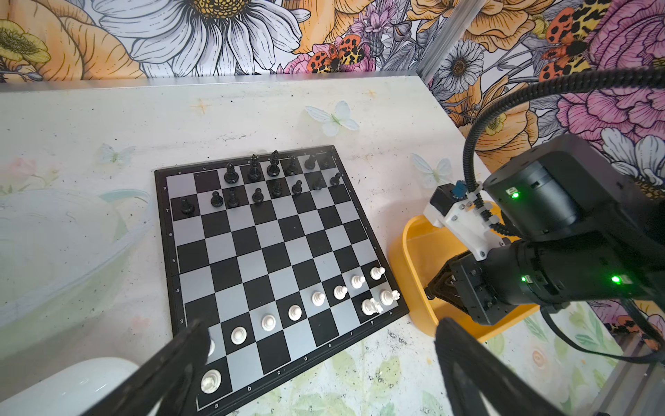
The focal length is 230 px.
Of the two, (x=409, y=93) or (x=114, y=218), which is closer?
(x=114, y=218)

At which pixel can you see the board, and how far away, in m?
(269, 252), 0.314 m

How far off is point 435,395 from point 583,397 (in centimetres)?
27.2

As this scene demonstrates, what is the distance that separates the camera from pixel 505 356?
360 millimetres

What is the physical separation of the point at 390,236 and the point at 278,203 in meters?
0.196

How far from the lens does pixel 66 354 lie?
0.761 feet

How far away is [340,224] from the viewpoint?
36.5 centimetres

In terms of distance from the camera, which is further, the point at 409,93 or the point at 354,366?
the point at 409,93

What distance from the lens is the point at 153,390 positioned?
0.062 m

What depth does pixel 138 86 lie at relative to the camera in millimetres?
397

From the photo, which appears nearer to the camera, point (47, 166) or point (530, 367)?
point (47, 166)

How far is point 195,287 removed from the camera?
273 mm

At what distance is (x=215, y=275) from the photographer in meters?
0.285

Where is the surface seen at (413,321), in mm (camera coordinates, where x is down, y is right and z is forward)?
(164, 128, 338)

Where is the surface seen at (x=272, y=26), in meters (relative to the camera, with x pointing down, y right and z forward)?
(-0.310, -0.098, 0.445)

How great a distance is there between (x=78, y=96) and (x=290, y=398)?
0.502 metres

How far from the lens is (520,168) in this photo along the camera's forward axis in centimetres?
19.4

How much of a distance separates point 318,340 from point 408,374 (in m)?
0.135
